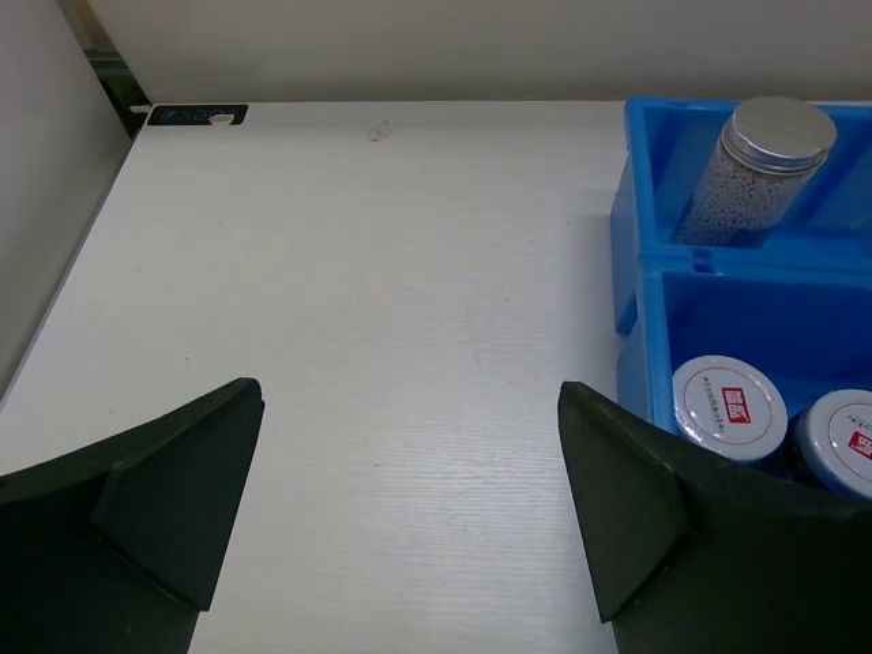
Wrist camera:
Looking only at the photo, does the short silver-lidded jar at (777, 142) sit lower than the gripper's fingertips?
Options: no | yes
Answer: no
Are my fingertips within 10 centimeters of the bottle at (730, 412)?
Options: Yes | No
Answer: No
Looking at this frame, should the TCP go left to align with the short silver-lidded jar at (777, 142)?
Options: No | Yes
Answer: No
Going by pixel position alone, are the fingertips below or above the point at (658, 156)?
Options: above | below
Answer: below
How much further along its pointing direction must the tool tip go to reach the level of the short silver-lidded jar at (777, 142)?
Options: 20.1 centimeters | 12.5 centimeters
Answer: 20.1 centimeters
